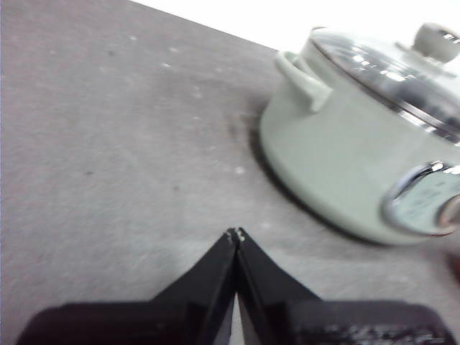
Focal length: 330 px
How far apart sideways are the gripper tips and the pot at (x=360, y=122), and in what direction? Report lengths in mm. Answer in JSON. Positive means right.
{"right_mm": 105}
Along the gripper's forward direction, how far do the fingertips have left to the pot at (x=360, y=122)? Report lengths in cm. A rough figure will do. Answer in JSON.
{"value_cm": 16}
